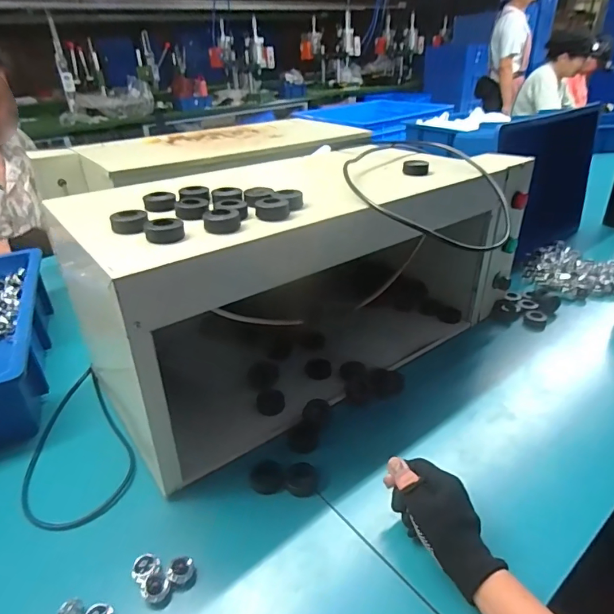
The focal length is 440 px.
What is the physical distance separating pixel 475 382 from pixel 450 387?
47mm

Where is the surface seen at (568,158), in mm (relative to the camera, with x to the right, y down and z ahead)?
(727, -413, 1226)

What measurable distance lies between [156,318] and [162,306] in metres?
0.012

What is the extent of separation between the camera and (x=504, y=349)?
2.513 ft

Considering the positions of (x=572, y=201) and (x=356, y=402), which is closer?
(x=356, y=402)

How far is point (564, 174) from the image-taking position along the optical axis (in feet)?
4.094

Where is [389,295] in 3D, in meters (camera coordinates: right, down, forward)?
(0.156, -0.021, 0.838)

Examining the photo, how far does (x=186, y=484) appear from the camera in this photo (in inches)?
20.14

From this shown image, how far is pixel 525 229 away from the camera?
1323 mm

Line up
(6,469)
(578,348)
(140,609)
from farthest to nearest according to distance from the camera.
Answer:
(578,348) → (6,469) → (140,609)

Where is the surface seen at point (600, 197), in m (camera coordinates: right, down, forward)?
(0.834, -0.311, 1.256)

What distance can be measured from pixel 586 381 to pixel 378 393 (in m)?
0.331

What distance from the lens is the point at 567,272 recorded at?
0.969 metres

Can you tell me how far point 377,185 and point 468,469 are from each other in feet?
1.371

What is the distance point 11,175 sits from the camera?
4.408ft

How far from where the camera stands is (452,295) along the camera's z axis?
0.824 m

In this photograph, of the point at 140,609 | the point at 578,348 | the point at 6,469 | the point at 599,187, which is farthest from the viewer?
the point at 599,187

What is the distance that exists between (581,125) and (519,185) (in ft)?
2.101

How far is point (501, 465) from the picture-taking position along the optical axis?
540 mm

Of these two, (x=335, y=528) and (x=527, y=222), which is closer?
(x=335, y=528)

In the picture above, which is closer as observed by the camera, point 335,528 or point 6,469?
point 335,528

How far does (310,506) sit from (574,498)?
0.292m

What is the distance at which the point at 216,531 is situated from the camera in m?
0.477
